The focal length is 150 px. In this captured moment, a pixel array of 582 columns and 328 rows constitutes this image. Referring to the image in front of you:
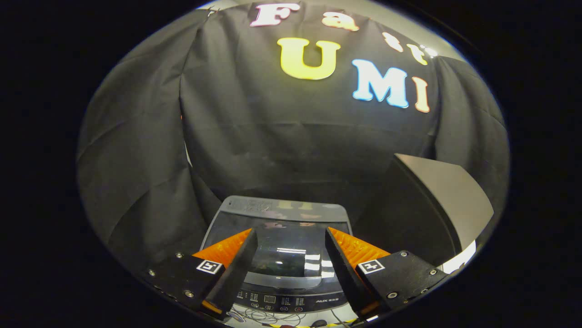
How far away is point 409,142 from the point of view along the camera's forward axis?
76.1 cm

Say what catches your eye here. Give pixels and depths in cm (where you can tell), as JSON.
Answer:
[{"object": "top-loading washing machine", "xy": [277, 248]}, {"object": "control panel", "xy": [286, 300]}, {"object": "tan board", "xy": [448, 196]}, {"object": "small black-and-white square marker", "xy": [209, 267], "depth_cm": 6.0}]

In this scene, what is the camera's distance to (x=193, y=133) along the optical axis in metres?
0.565

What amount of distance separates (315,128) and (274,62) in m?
0.466

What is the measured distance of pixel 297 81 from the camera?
0.624 meters

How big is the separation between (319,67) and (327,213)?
2.531 feet

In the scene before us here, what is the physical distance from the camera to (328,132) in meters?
0.766

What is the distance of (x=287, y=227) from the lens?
36.7cm

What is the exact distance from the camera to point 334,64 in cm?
57.2

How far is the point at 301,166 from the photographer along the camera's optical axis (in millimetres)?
844

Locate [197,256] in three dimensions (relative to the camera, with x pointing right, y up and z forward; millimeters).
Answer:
(-73, -74, 75)

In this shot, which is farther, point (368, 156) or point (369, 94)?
point (368, 156)

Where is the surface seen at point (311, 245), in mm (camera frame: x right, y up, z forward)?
(42, -211, 320)

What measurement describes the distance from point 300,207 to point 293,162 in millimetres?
434

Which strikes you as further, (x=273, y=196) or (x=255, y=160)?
(x=273, y=196)

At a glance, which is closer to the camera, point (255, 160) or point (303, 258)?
point (303, 258)

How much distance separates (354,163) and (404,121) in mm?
469

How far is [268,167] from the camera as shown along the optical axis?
806 mm
